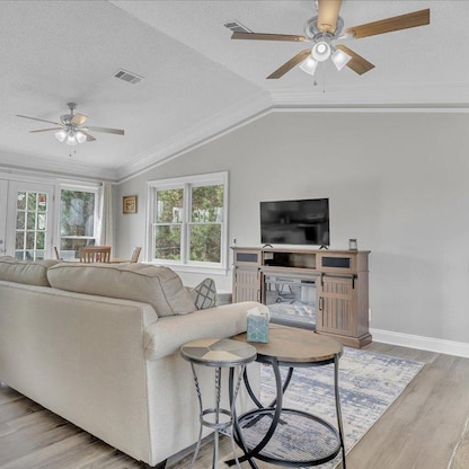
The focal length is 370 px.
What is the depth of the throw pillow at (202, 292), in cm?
218.0
